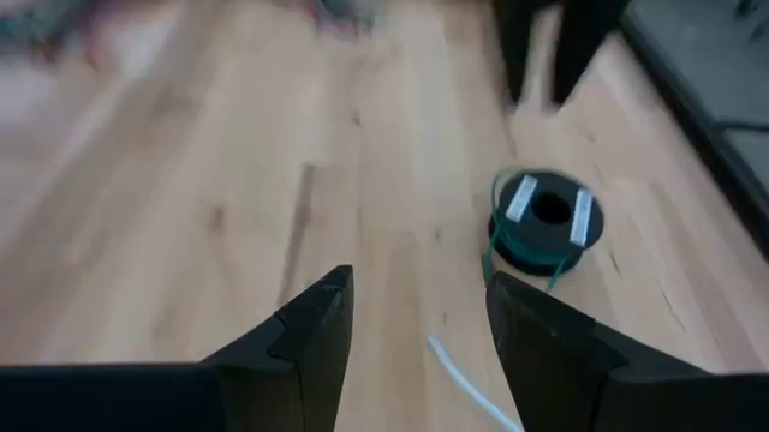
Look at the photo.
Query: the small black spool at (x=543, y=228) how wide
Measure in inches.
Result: 2.5
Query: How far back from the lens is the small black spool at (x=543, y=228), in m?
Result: 0.248
